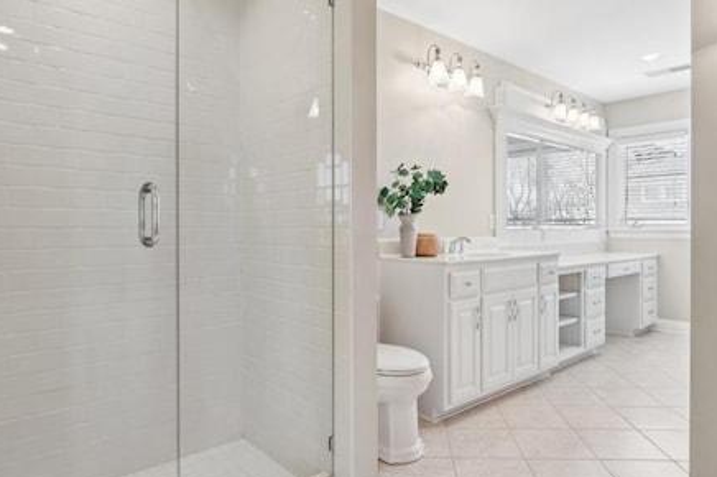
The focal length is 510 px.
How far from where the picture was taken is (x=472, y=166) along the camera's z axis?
151 inches

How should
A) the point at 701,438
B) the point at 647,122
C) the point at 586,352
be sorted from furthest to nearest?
the point at 647,122 > the point at 586,352 > the point at 701,438

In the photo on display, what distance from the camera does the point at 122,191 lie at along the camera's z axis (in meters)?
2.18

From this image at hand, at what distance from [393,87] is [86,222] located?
1.98 metres

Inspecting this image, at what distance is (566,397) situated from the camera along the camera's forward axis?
3149mm

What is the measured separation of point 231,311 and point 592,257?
134 inches

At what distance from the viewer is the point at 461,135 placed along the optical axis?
374 cm

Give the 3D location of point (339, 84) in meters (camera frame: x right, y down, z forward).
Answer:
(-0.07, -0.58, 1.92)

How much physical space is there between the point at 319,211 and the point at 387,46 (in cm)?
169

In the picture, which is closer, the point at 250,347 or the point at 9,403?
the point at 9,403

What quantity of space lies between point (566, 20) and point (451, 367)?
8.03ft

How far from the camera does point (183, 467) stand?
218 centimetres

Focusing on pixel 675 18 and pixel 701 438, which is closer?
pixel 701 438

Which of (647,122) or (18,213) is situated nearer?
(18,213)

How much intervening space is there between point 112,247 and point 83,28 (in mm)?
885

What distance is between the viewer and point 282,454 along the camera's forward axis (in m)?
2.18

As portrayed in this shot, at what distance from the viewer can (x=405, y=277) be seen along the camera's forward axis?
2.91 meters

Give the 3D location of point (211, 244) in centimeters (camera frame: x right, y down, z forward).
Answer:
(-68, 3, 240)

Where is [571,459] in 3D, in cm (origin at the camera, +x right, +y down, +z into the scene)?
(99, 102, 231)

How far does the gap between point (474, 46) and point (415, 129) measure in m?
0.99

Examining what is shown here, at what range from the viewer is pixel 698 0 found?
172 cm

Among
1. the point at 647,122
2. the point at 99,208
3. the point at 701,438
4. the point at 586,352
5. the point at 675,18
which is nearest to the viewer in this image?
the point at 701,438

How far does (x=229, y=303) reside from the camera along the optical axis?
2455mm
